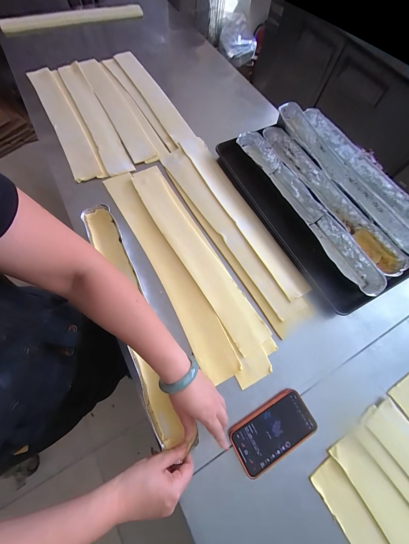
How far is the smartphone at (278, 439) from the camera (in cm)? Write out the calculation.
Opposite edges: (237, 456), (307, 406)
True size across the view ≈ 16.5 cm
Apparent size = √((307 - 237)² + (456 - 406)²) = 86 px
Focal length ≈ 210 px
Distance from the camera = focal length × true size / apparent size = 210 × 16.5 / 86 = 40.3 cm
